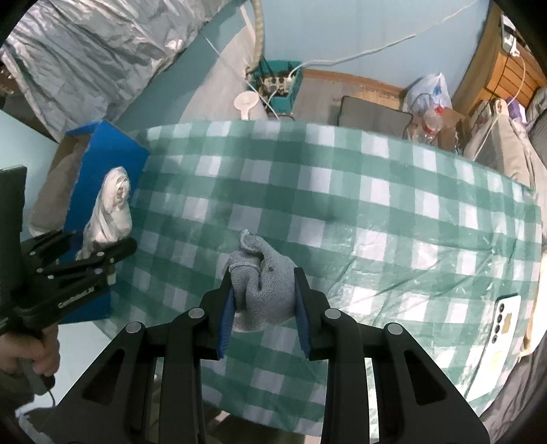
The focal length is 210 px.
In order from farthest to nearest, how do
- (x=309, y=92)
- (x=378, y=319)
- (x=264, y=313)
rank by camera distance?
(x=309, y=92)
(x=378, y=319)
(x=264, y=313)

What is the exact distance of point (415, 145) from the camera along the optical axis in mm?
200

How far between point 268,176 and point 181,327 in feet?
0.658

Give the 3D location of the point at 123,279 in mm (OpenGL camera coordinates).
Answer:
(-222, -93, -269)

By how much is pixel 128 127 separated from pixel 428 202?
2.378 ft

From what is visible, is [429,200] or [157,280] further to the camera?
[157,280]

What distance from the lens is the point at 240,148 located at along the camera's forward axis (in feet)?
0.849

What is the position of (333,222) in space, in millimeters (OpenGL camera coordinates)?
(71, -2, -213)

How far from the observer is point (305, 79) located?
3.588 ft

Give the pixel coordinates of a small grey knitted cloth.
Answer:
(263, 287)

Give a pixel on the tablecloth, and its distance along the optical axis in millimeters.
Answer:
(376, 212), 202 millimeters

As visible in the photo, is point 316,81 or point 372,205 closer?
point 372,205

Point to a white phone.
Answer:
(505, 317)

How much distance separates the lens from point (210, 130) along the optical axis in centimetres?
27.7

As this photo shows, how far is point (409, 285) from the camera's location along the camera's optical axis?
176 millimetres

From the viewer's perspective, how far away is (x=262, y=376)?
0.633 feet

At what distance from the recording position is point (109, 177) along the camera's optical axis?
6.05 inches

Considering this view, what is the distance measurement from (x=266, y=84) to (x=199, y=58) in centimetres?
50.1

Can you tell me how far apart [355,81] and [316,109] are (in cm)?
34.4

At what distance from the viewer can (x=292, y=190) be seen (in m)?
0.231
